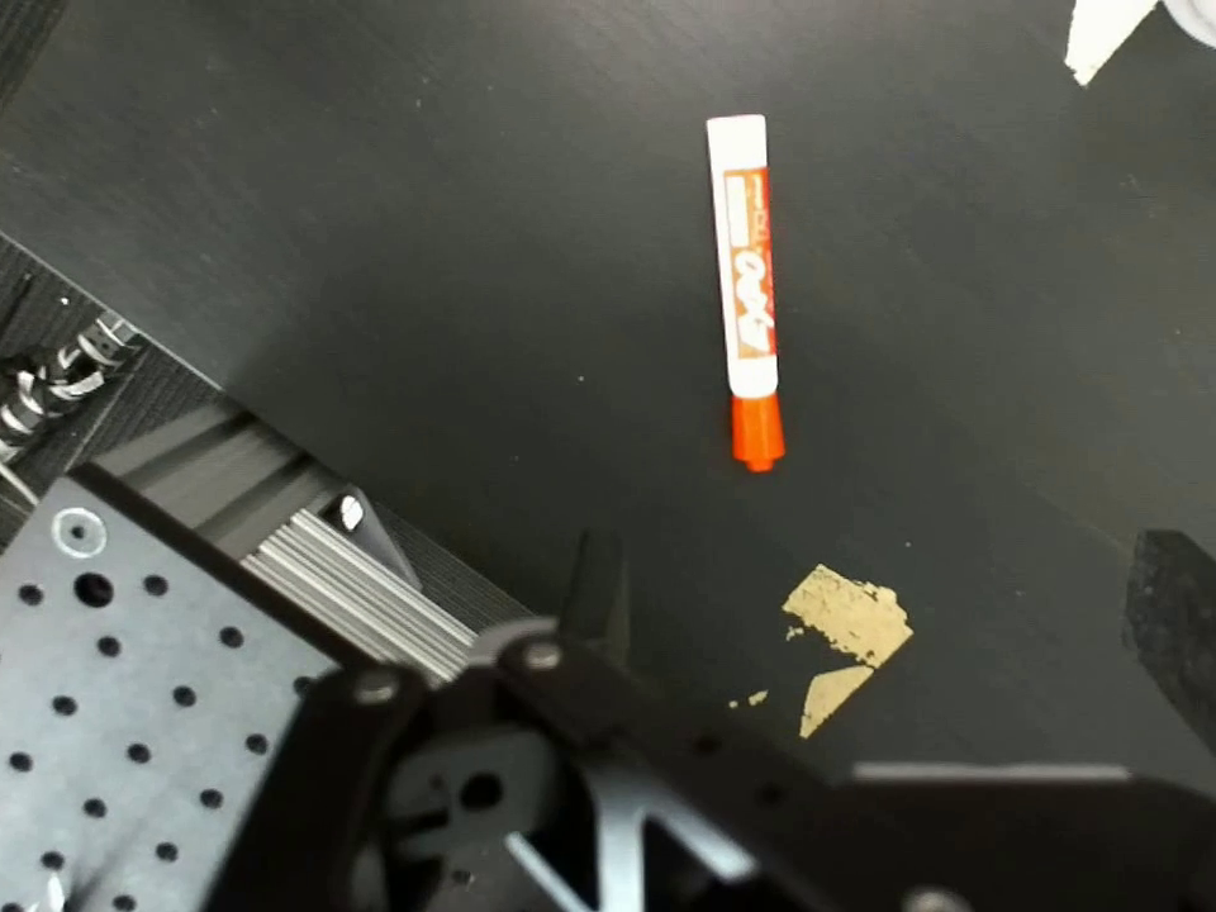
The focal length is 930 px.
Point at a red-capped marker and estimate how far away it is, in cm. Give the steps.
Position in the image: (750, 291)
Edges: (735, 115), (764, 471)
Span in pixels = √((764 − 735)² + (471 − 115)²) = 357 px
Real span ≈ 12.7 cm
Depth = focal length × real span / span in pixels = 930 × 12.7 / 357 = 33.1 cm
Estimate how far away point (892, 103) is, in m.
0.318
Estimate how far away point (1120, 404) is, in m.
0.355
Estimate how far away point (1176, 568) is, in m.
0.143
